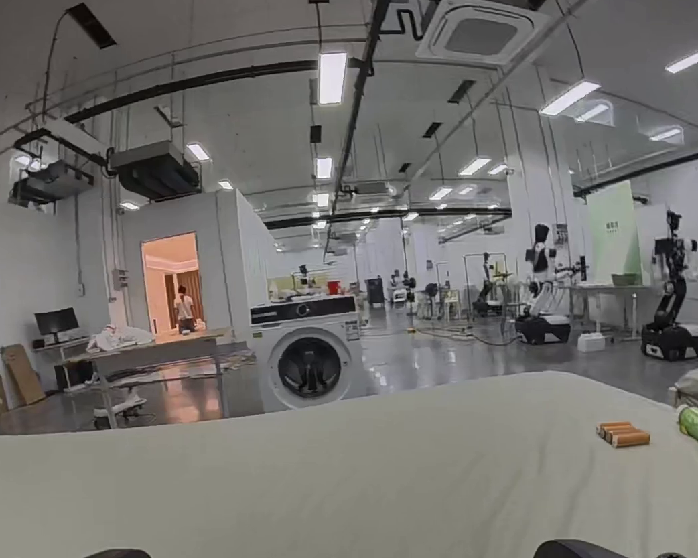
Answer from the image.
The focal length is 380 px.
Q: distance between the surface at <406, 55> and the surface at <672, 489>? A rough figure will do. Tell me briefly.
Straight line: 25 ft.
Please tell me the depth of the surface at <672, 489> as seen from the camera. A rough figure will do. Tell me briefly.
The surface at <672, 489> sits about 1 ft away.
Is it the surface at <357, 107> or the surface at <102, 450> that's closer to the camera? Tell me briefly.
Should be the surface at <102, 450>.
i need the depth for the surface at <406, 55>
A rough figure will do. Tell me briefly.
The camera is 21 ft from the surface at <406, 55>.
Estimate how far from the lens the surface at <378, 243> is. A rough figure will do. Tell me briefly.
Approximately 27 ft.
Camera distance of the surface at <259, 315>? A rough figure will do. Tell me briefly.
Estimated at 7 ft.
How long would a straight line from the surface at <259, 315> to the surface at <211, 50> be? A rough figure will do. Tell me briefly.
Estimated: 17 ft.
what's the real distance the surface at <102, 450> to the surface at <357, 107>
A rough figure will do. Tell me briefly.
Roughly 19 ft in a straight line.
